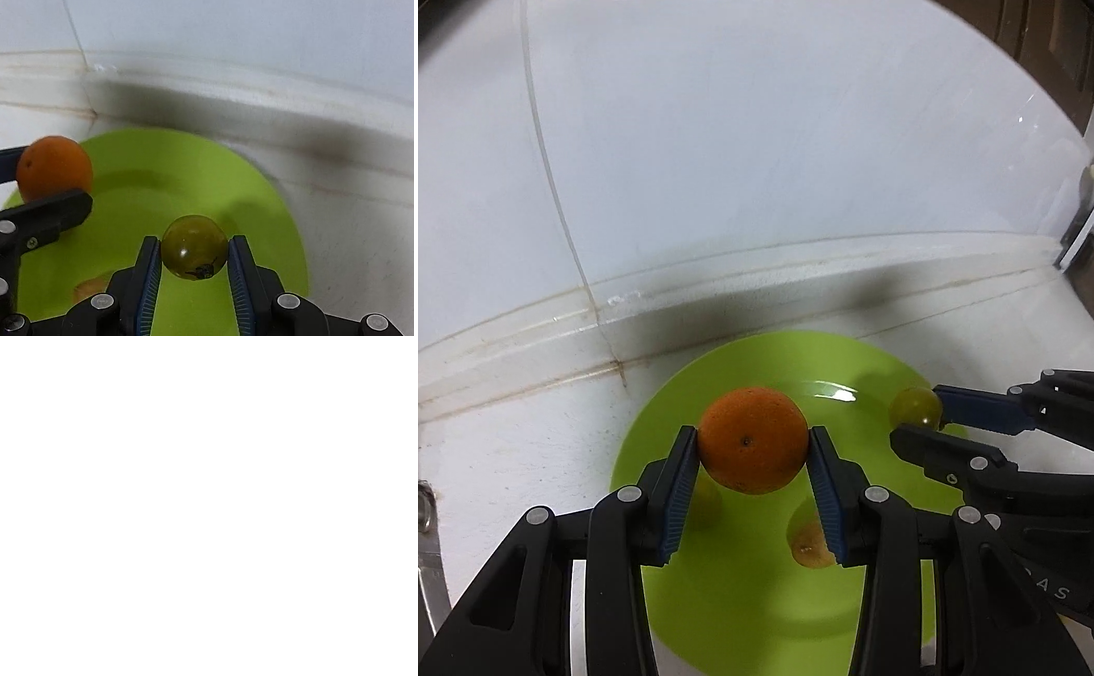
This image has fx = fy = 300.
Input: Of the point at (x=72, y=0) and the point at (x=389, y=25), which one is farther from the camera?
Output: Given the point at (x=389, y=25) and the point at (x=72, y=0), the farther one from the lens is the point at (x=72, y=0).
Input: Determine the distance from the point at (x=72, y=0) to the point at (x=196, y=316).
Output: The point at (x=72, y=0) and the point at (x=196, y=316) are 23.1 centimetres apart.
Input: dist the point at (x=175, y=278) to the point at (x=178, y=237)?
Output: The point at (x=175, y=278) and the point at (x=178, y=237) are 8.0 centimetres apart.
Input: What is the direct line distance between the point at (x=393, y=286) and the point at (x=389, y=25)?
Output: As the crow flies, the point at (x=393, y=286) to the point at (x=389, y=25) is 17.0 centimetres.
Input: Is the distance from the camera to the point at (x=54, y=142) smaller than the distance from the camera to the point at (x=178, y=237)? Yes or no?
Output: No
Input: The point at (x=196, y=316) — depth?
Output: From the lens, the point at (x=196, y=316) is about 16.3 centimetres away.
